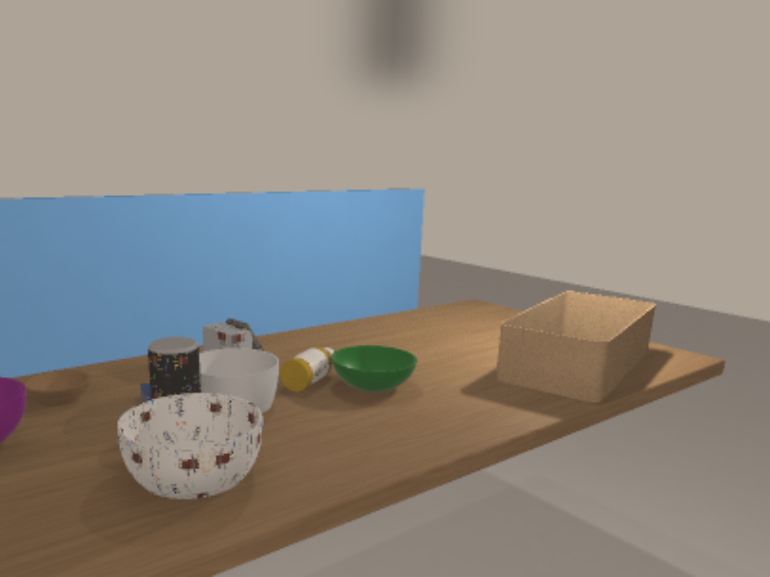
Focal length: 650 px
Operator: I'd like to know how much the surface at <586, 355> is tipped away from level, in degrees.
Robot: 90
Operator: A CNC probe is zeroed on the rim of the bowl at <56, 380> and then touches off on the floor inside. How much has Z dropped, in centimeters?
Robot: 2.8
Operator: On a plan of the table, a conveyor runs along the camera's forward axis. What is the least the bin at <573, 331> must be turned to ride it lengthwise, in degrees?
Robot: 32
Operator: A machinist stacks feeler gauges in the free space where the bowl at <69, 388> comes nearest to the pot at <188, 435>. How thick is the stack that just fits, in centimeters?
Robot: 20.5
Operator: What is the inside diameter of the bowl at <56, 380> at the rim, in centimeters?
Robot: 8.8
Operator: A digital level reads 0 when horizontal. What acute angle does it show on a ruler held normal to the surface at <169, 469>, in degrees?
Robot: 7
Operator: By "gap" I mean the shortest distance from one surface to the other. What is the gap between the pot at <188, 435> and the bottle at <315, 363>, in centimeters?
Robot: 21.4
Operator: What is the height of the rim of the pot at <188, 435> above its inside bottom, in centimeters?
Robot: 6.7
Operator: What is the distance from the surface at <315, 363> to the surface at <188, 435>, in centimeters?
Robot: 28.0
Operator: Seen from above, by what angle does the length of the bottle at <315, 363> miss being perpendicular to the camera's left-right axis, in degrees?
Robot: 21
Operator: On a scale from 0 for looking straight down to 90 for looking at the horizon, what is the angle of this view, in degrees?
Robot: 79
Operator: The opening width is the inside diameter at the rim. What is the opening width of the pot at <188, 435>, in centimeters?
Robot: 15.9
